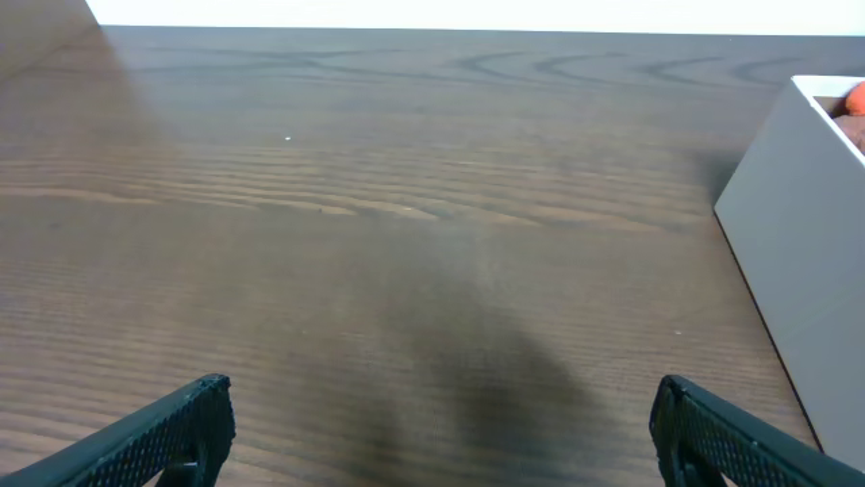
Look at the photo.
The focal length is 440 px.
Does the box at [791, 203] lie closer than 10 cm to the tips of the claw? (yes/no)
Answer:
no
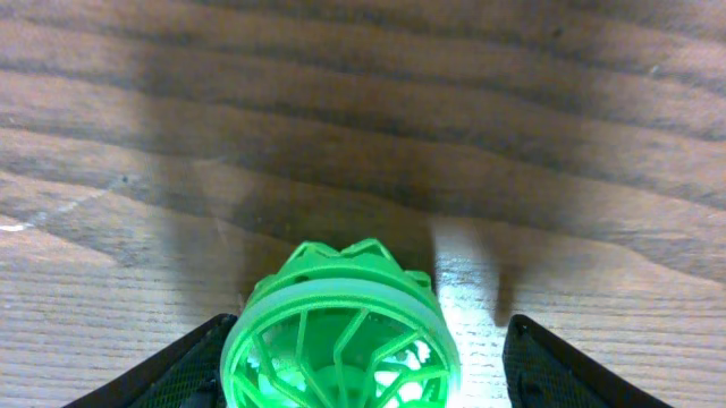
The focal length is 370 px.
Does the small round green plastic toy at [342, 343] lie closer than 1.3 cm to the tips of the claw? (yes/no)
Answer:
no
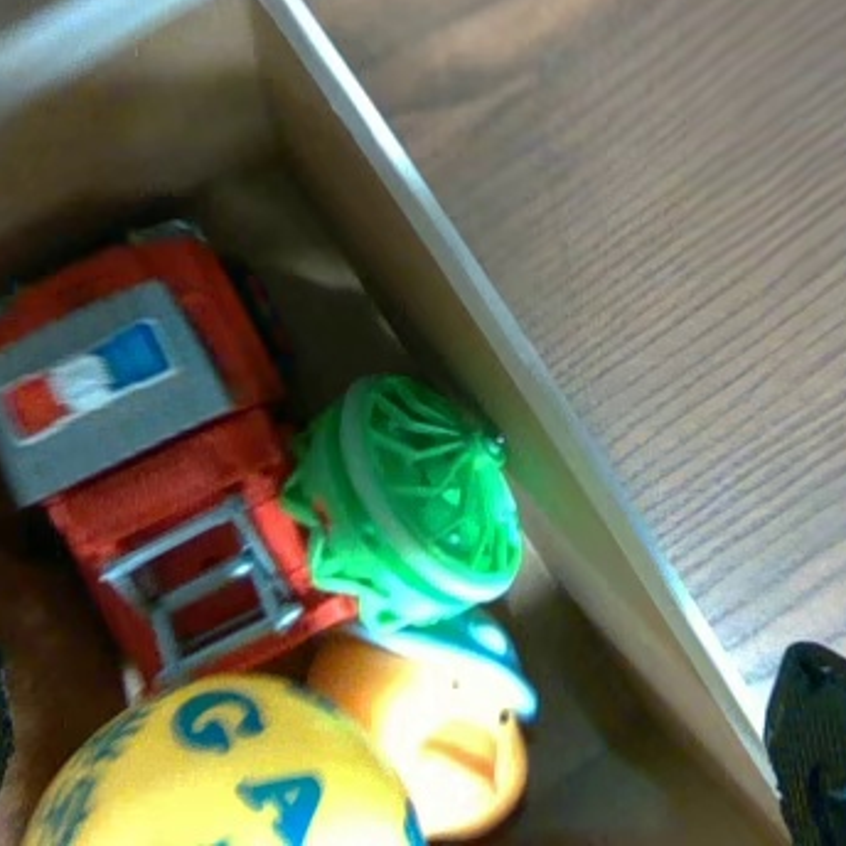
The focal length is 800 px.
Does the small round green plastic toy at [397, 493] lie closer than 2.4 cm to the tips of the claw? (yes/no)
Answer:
no
